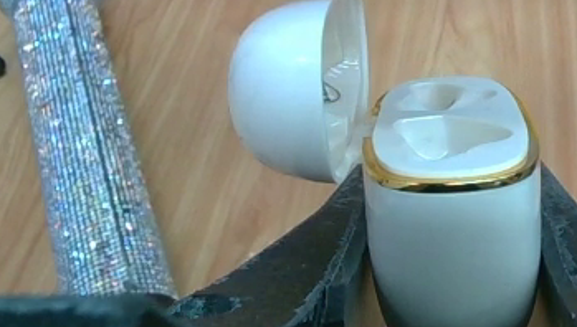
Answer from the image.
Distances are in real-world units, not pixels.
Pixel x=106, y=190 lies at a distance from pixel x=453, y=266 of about twenty-five centimetres.
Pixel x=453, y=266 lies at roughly eight centimetres from the camera.
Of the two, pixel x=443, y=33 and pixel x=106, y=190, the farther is pixel x=443, y=33.
